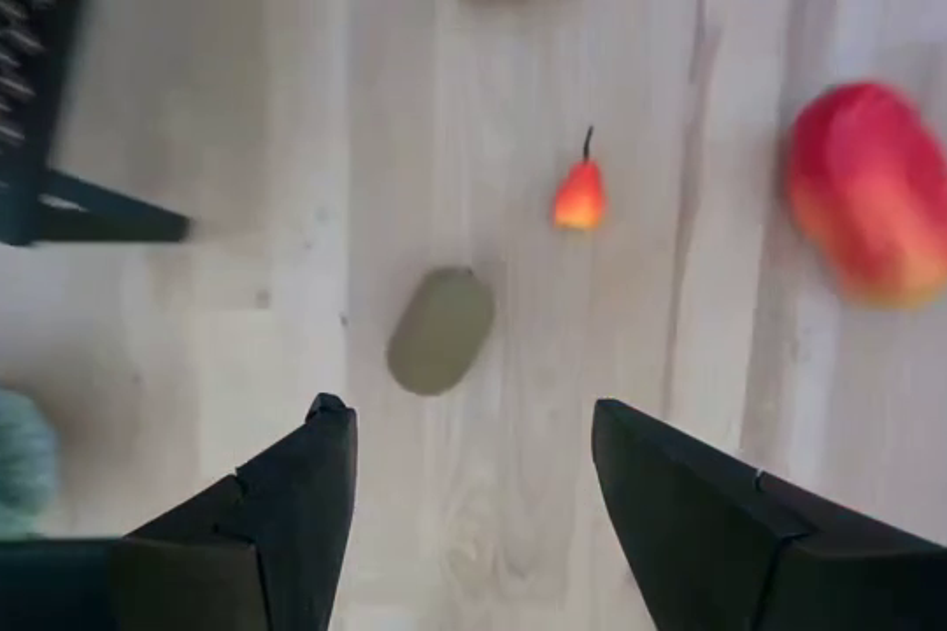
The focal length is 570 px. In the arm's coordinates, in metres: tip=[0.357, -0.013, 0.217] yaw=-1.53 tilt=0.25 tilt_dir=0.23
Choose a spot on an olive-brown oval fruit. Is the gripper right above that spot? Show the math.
Olive-brown oval fruit: at (442, 330)
Spot straight below the gripper: (459, 322)
Error right in the picture: about -0.009 m
Error up in the picture: about -0.004 m
Picture right, in the arm's axes = (cos(yaw), sin(yaw)) = (cos(-1.53), sin(-1.53)) = (0.041, -0.999)
Picture up, in the arm's axes = (-sin(yaw), cos(yaw)) = (0.999, 0.041)
Move = error right * picture right + error up * picture up = -0.009 * (0.041, -0.999) + (-0.004) * (0.999, 0.041) = (-0.004, 0.009) m
New position = tip + move = (0.357, -0.013) + (-0.004, 0.009) = (0.353, -0.004) m
Distance to move = sqrt((-0.004)^2 + 0.009^2) = 0.010 m
Lined up (within 0.02 m)? 0.010 < 0.02, so yes
